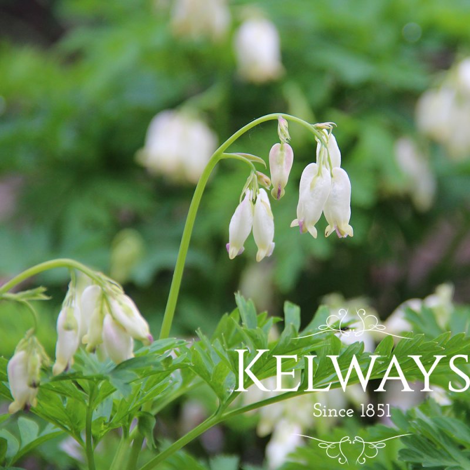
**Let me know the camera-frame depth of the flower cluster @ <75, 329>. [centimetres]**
30.5 centimetres

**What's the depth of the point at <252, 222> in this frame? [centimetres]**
31.6 centimetres

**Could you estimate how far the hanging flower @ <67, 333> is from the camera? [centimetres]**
30.3 centimetres

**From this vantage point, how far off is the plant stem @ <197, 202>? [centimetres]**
31.6 centimetres

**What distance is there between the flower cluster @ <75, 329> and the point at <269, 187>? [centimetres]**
7.2 centimetres

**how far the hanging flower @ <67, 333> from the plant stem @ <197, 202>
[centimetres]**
5.3 centimetres

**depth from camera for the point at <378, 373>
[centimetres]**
31.5 centimetres

